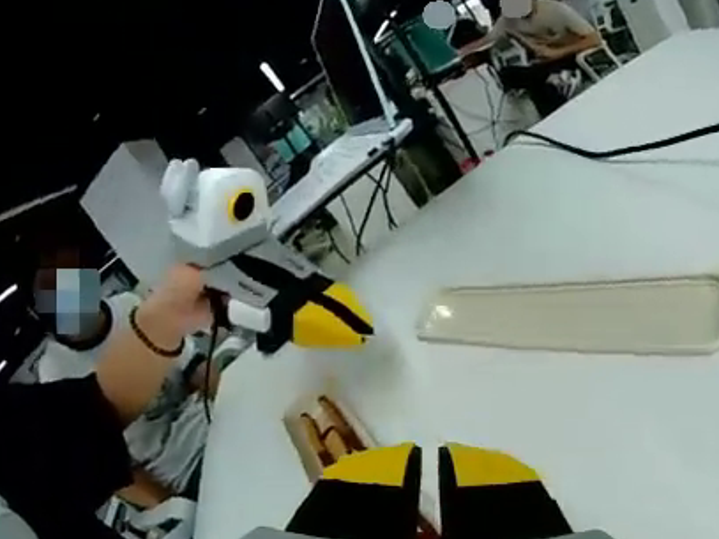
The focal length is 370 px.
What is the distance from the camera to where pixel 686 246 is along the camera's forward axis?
17.4 cm

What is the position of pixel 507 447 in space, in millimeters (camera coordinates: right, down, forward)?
(76, 97, 172)

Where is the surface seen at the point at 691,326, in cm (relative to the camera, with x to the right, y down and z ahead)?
(17.5, 3.1, 13.8)

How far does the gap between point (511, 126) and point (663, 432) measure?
188.2 centimetres

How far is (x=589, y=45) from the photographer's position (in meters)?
1.438

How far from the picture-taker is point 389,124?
18.61 inches

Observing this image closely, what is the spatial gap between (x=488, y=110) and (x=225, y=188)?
1.790 m

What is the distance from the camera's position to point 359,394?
0.295 m

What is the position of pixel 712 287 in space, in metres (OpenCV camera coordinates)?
(0.199, 0.009, 0.141)

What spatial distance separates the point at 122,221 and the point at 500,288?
419.7 centimetres

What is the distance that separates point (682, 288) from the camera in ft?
0.517

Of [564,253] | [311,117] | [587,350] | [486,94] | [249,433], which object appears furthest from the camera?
[311,117]

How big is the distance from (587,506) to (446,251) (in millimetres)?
297

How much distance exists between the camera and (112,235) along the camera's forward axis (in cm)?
338.5

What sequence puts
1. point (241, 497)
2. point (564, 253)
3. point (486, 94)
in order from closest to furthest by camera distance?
1. point (564, 253)
2. point (241, 497)
3. point (486, 94)

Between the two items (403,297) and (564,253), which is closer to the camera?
(564,253)

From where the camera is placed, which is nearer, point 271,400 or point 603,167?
point 603,167

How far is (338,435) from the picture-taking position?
26.1 cm

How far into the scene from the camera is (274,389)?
40.0 centimetres

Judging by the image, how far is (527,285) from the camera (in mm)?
262

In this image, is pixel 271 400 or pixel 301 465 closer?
pixel 301 465

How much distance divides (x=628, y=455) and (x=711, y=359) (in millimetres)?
66

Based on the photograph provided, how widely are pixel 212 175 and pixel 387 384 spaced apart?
20.5cm
